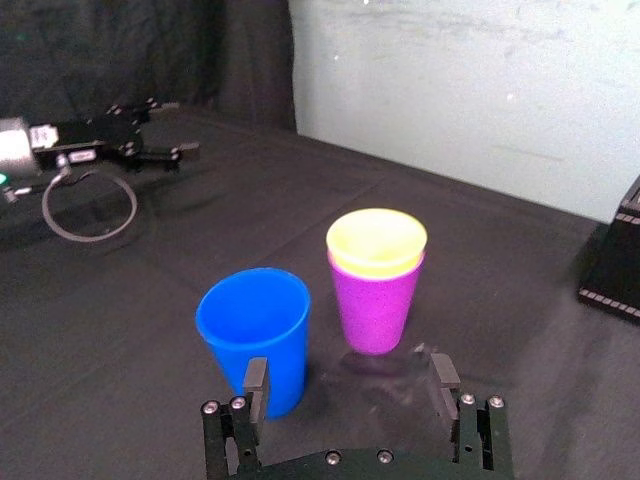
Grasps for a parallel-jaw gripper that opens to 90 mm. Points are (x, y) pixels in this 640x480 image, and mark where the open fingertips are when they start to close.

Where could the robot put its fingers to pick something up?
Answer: [[315, 267], [437, 272]]

